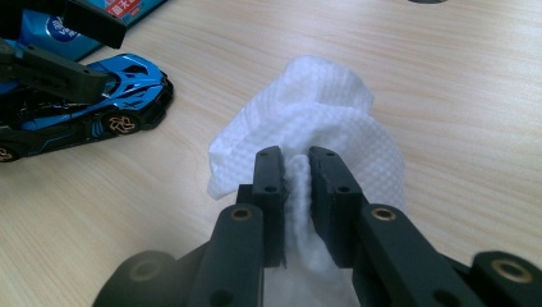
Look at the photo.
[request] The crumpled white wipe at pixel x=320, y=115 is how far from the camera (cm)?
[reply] Somewhere near 11.8 cm.
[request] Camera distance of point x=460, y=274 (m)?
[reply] About 0.060 m.
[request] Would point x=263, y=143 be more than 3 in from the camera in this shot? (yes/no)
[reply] yes
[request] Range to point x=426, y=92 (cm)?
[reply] Estimated at 18.7 cm.
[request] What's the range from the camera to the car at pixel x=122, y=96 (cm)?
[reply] 19.4 cm, roughly.
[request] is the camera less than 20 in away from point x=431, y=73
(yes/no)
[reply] yes
